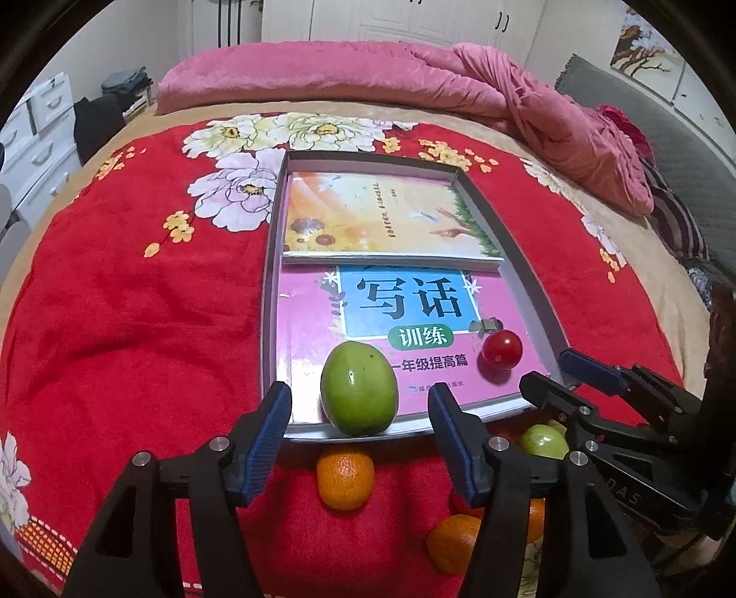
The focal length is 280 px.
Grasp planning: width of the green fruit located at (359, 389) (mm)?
about 42 mm
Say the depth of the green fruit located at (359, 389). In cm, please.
about 14.1 cm
